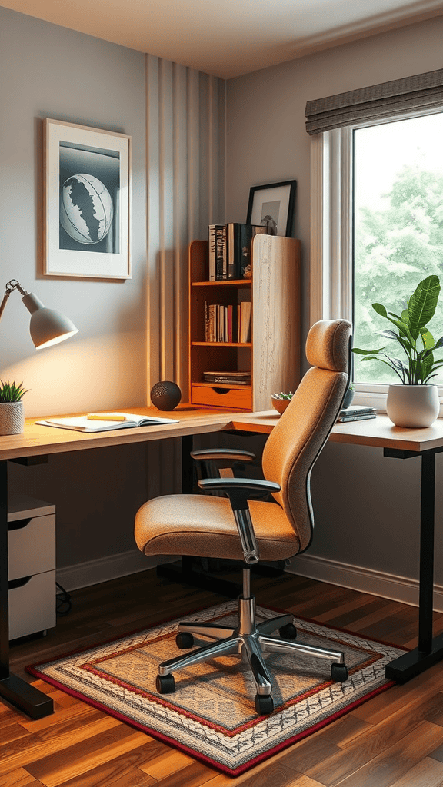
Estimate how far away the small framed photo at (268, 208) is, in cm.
354.1
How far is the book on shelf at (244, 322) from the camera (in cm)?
327.7
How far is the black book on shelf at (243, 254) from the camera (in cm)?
333.8
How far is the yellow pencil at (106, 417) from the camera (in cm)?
280.3
